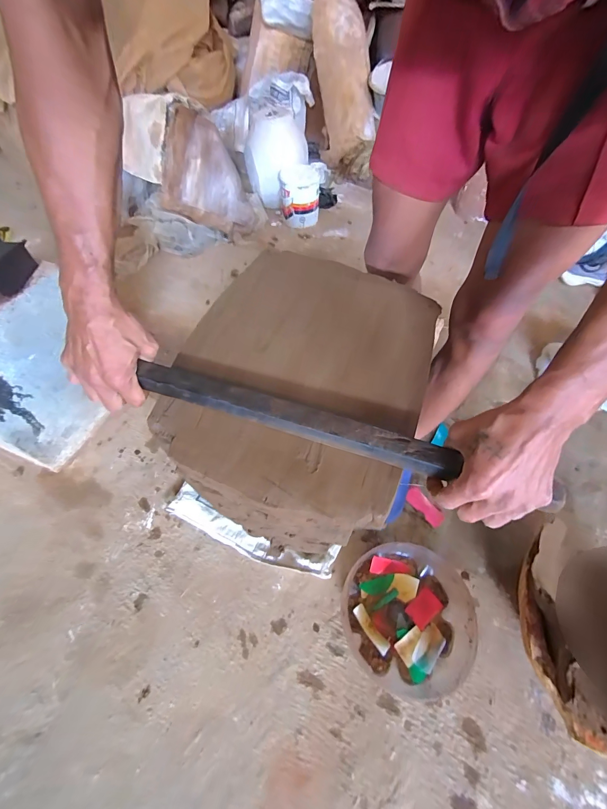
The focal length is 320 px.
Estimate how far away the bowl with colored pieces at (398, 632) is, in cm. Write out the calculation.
Edge pixels: (408, 543), (409, 699)
Physical size ≈ 31.8 cm
Size in the image = √((409 - 408)² + (699 - 543)²) = 156 px
Depth = focal length · physical size / size in the image = 320 · 31.8 / 156 = 65.2 cm
